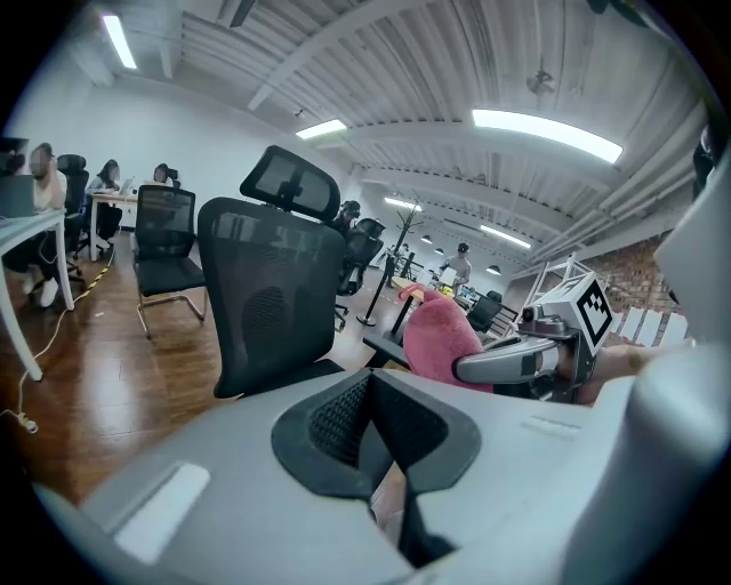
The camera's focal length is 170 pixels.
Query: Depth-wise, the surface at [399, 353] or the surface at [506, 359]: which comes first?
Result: The surface at [506, 359]
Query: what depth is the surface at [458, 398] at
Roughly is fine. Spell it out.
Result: Seven centimetres
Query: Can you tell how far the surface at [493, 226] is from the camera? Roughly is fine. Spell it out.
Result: Three hundred fifty-three centimetres
